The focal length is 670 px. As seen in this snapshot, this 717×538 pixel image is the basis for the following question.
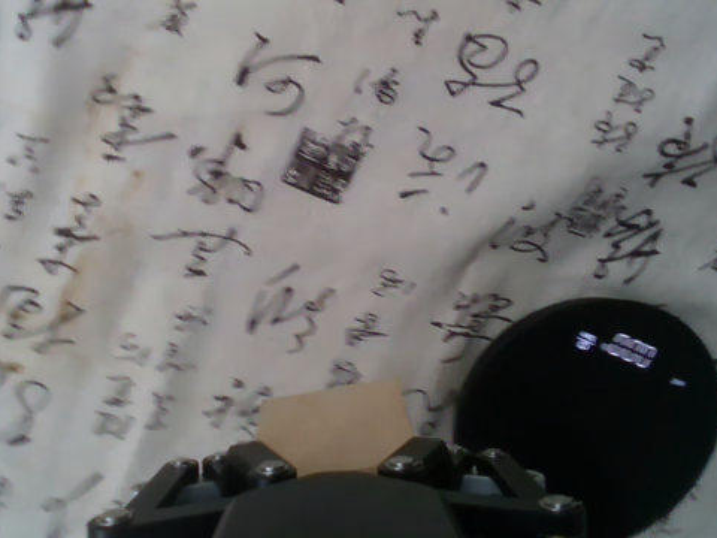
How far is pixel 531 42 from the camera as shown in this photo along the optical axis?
31.6 centimetres

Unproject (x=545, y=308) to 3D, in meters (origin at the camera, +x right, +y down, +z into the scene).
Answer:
(0.096, 0.020, 0.347)

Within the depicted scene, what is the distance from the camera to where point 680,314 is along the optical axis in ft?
1.205

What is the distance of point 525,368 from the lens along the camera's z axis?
345 millimetres

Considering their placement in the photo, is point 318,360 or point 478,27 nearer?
point 478,27

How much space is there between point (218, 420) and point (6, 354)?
108 millimetres

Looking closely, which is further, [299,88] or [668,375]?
[668,375]

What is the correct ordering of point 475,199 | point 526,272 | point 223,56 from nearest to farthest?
point 223,56 < point 475,199 < point 526,272

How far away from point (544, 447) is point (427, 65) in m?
0.205

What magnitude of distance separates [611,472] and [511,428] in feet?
0.209

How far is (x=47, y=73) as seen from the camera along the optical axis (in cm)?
29.8

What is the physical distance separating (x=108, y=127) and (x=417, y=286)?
16.6 centimetres

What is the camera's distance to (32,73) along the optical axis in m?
0.297

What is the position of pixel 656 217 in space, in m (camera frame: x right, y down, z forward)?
(0.153, -0.027, 0.351)

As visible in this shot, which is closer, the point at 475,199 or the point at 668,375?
the point at 475,199

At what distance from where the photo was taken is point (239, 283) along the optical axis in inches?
13.15

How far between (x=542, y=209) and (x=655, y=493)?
0.172 m

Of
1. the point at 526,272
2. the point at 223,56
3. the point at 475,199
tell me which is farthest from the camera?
the point at 526,272

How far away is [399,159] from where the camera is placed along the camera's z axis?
32.5 centimetres

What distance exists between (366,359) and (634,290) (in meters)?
0.146

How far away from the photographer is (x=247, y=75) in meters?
0.309

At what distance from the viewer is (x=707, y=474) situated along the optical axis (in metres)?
0.399

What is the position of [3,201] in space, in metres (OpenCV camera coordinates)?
(-0.163, -0.031, 0.309)
